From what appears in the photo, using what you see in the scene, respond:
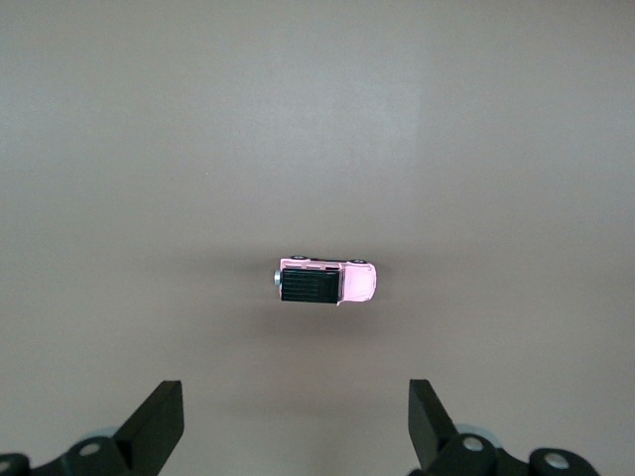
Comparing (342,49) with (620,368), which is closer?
(342,49)

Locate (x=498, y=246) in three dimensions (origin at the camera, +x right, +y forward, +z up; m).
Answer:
(0.239, 0.514, -0.006)

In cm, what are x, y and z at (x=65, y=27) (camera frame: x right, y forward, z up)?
(-31.3, 46.8, 26.4)

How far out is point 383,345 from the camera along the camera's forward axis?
53.9 cm

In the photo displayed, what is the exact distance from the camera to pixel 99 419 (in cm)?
55.9

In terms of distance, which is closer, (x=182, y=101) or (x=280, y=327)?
(x=182, y=101)

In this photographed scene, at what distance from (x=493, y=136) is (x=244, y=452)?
0.565 metres

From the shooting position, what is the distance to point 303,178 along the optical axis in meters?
0.500

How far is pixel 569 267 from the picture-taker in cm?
51.8

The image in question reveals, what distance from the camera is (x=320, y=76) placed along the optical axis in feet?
1.568

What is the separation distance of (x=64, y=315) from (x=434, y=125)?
563mm

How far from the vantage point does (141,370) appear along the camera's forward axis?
1.790 feet

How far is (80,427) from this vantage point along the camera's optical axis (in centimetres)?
56.1

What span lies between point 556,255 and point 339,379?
0.342 m

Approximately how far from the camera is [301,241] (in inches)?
20.26

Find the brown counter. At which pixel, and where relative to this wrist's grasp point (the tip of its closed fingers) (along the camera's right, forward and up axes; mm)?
(317, 118), offset (7, 323, 219)

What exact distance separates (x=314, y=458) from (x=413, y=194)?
1.350 feet
